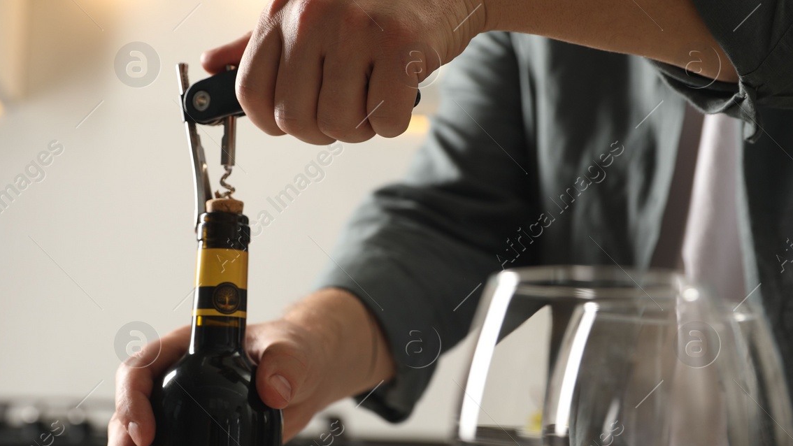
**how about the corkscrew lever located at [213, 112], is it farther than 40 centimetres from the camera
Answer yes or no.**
Yes.

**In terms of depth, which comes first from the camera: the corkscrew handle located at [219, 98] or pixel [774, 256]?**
Between pixel [774, 256] and the corkscrew handle located at [219, 98], the nearer to the camera turns out to be the corkscrew handle located at [219, 98].

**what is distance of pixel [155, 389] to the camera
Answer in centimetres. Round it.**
Relative to the camera, pixel [155, 389] sits at a depth of 76 centimetres.

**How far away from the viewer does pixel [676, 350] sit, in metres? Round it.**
The depth of pixel [676, 350] is 0.57 metres.

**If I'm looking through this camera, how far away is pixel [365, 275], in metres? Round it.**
From where the picture was taken, pixel [365, 275] is about 1.03 metres away.

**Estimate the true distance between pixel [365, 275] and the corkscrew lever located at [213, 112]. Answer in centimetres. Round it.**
The actual distance between pixel [365, 275] and the corkscrew lever located at [213, 112] is close to 34 centimetres.

